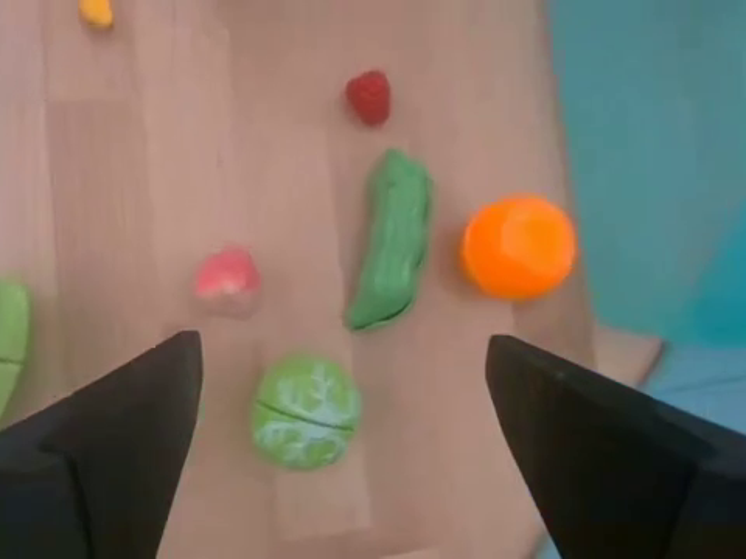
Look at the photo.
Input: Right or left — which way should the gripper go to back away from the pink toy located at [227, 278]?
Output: right
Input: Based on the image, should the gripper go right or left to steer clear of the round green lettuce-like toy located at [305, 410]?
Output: right
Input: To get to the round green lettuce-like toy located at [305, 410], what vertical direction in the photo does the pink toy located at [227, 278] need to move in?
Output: down
